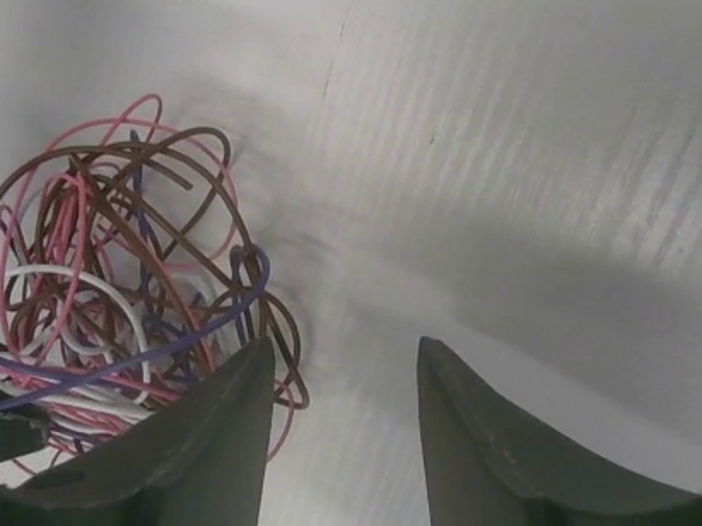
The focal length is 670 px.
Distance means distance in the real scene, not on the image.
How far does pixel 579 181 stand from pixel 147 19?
145 mm

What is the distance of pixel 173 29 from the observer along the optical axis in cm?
20.8

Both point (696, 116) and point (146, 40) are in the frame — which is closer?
point (696, 116)

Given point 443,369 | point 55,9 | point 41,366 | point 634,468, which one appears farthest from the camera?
point 55,9

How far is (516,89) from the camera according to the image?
0.506 feet

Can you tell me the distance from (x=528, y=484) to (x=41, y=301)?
150mm

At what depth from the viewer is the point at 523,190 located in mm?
154

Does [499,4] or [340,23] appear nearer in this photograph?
[499,4]

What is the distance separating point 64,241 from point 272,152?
0.202 feet

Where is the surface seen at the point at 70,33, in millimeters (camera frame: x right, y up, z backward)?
(-96, 80, -232)

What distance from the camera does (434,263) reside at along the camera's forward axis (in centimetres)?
16.6

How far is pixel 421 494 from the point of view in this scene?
17.2 cm

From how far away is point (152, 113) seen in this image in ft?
0.702

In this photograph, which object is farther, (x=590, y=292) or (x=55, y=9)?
(x=55, y=9)

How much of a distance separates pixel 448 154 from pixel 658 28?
52 mm

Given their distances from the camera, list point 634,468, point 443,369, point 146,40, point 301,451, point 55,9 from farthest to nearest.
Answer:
1. point 55,9
2. point 146,40
3. point 301,451
4. point 634,468
5. point 443,369

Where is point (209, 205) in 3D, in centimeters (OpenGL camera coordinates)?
(-4.2, 1.8, -20.3)

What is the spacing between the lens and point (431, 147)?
0.166 meters

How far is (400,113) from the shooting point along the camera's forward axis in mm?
170

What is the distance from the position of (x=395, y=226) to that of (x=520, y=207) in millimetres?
32

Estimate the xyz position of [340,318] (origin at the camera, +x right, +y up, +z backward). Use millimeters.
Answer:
(-2, -15, -182)

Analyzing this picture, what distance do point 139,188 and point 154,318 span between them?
4.7cm

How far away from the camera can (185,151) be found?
20.7 centimetres
